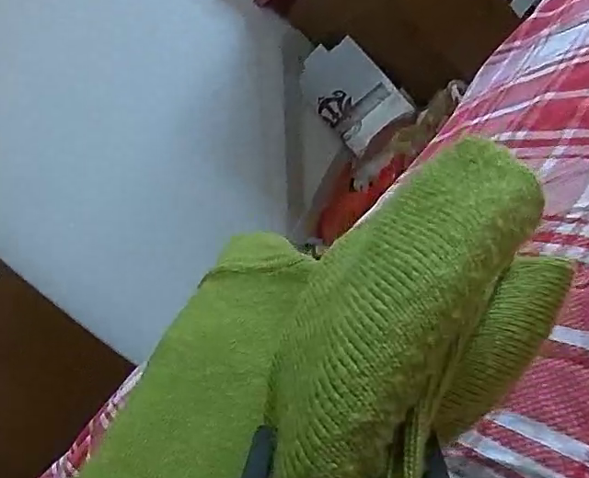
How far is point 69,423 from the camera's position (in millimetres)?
1513

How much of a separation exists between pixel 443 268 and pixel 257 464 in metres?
0.052

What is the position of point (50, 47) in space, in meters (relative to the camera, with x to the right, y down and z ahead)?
(-0.766, -0.610, 1.580)

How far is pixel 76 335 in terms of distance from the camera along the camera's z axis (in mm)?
1532

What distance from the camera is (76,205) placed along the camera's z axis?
1.631 meters

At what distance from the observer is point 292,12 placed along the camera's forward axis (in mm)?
1788

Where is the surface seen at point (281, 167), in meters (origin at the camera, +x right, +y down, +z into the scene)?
(-0.045, -0.237, 1.875)

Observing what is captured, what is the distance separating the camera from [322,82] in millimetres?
1805

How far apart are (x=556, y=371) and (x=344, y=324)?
0.133 metres

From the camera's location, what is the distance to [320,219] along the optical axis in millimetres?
1850

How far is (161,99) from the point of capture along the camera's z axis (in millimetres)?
1726

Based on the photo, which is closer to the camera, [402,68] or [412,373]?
[412,373]

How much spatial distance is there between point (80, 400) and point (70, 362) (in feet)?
0.383

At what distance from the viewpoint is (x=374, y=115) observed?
5.846ft

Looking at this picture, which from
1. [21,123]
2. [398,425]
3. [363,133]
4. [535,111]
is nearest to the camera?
[398,425]

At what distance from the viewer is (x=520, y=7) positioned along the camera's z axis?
63.23 inches

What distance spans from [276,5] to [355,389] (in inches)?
74.26

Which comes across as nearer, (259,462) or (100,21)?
(259,462)

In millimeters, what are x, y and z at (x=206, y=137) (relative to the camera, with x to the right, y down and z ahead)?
(-283, -328, 1783)

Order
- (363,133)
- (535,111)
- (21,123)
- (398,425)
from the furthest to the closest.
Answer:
(363,133) > (21,123) > (535,111) > (398,425)

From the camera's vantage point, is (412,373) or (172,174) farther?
(172,174)

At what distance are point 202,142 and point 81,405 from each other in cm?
89.2

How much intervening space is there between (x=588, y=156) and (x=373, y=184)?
137.6cm
